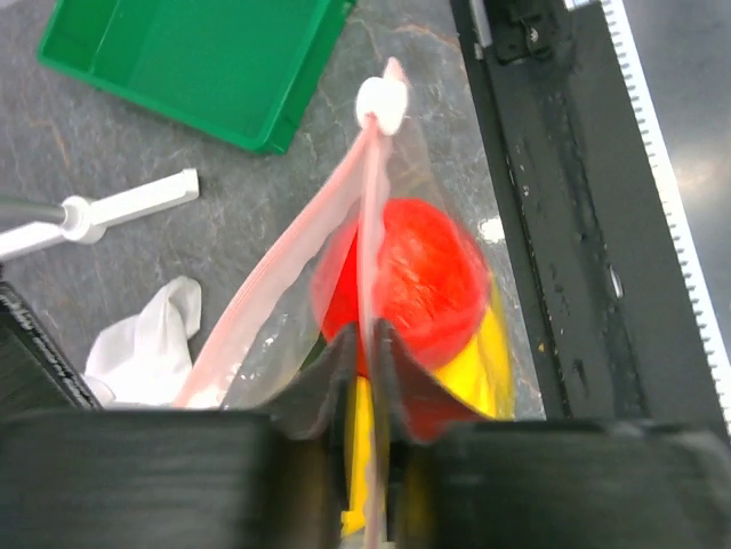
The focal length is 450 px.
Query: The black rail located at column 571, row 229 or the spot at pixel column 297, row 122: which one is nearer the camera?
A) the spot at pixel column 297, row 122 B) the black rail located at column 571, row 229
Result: B
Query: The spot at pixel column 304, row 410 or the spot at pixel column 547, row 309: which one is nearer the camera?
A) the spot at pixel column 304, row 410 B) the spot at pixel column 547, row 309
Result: A
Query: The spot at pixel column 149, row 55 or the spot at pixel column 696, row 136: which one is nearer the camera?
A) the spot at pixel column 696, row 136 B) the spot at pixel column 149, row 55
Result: A
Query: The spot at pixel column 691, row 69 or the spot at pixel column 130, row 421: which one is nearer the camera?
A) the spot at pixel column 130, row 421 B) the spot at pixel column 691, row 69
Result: A
